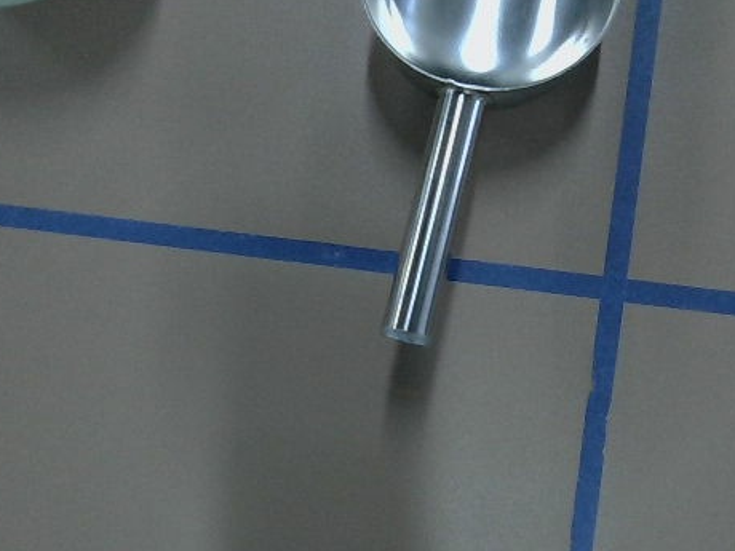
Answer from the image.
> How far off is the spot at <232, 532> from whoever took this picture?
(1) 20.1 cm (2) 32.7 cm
2
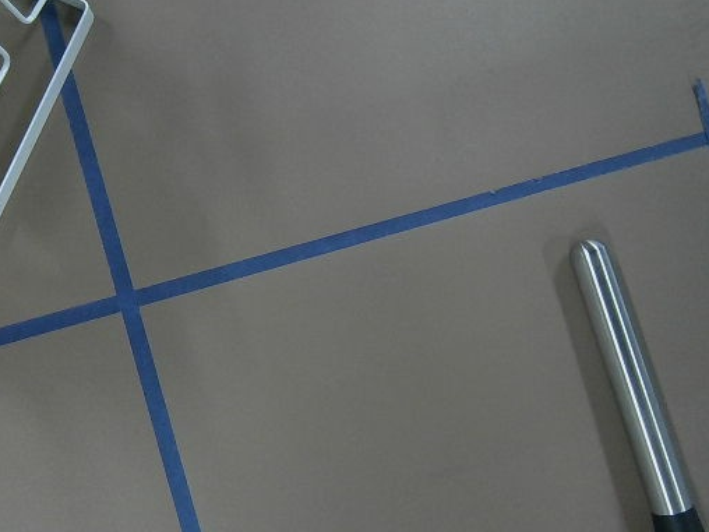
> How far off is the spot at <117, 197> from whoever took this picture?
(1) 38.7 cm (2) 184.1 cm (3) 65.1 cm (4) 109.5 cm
1
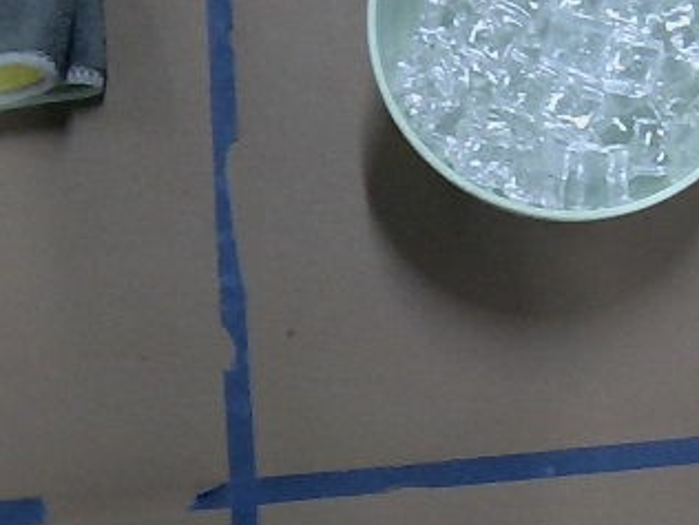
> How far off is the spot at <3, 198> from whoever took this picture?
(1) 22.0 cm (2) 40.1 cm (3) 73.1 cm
2
